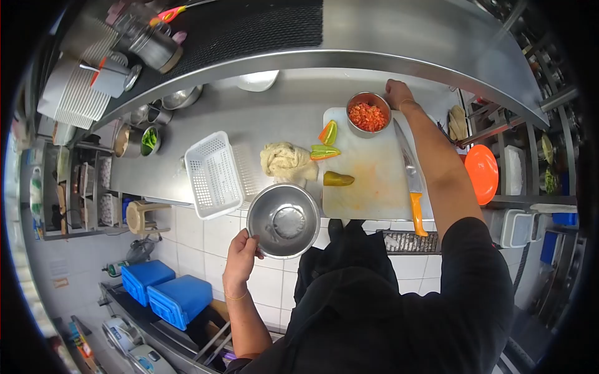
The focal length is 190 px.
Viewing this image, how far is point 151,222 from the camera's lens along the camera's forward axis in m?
1.747

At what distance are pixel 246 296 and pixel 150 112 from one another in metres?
0.920

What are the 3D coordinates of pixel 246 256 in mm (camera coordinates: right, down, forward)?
(-111, 144, 378)

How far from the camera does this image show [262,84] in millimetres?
611

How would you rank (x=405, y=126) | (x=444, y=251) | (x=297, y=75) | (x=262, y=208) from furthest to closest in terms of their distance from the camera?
(x=297, y=75), (x=405, y=126), (x=262, y=208), (x=444, y=251)

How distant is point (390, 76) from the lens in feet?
1.775

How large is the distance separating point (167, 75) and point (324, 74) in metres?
0.513

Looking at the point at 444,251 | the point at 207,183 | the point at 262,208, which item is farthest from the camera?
the point at 207,183

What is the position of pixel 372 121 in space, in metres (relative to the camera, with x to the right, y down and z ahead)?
(0.210, -0.193, 0.494)

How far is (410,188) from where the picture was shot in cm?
50.3

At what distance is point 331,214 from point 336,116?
0.300 metres

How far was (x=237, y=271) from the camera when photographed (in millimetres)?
364

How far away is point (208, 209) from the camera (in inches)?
24.77

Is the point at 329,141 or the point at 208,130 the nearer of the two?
the point at 329,141

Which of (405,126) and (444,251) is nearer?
(444,251)

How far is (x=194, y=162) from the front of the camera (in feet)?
2.050

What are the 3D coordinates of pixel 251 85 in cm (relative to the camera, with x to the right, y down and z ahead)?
(-17.2, -37.9, 61.5)

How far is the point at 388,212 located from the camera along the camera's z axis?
20.94 inches

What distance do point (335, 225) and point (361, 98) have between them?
3.419 feet

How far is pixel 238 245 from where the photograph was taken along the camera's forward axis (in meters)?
0.394

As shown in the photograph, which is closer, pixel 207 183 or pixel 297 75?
pixel 297 75

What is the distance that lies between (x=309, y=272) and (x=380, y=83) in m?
0.722

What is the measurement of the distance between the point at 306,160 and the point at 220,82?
0.485 meters
